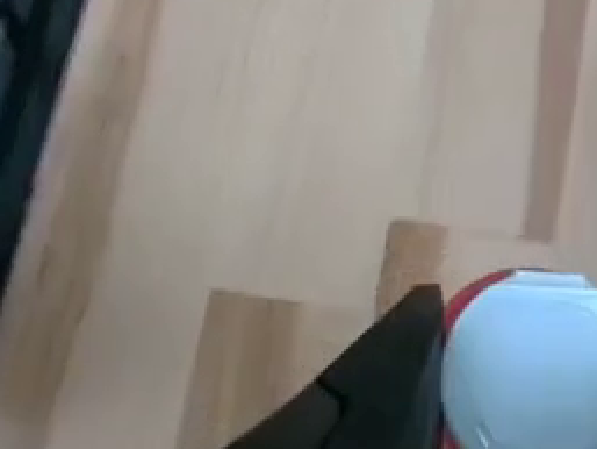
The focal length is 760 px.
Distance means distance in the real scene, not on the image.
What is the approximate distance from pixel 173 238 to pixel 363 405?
149 mm

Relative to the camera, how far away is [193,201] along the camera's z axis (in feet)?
0.707

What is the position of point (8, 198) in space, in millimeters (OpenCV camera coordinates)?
(-77, -7, 227)

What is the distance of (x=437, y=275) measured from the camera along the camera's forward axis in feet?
0.646

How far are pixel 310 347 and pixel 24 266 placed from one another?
0.264 feet

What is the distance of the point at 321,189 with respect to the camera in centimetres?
20.8

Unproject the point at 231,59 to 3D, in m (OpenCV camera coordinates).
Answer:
(-0.018, -0.046, 0.220)

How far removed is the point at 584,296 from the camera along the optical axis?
8.9 centimetres

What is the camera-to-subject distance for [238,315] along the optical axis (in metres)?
0.208

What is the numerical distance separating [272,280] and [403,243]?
0.117 ft

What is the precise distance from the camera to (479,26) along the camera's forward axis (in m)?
0.206

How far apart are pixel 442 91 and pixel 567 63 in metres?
0.036

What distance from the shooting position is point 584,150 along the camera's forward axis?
193 mm

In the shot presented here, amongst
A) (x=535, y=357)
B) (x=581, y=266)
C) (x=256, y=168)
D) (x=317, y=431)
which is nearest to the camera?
(x=317, y=431)

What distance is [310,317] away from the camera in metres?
0.203

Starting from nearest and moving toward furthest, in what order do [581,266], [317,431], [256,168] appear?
[317,431]
[581,266]
[256,168]

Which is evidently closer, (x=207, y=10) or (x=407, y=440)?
(x=407, y=440)

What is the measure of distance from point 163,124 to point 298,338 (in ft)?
0.231

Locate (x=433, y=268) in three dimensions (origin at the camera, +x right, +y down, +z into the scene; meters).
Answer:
(0.036, 0.012, 0.197)

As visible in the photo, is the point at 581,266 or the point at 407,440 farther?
the point at 581,266

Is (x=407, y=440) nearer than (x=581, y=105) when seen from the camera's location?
Yes

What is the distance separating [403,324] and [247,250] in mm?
122

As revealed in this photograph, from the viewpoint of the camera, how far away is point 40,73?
23.3cm
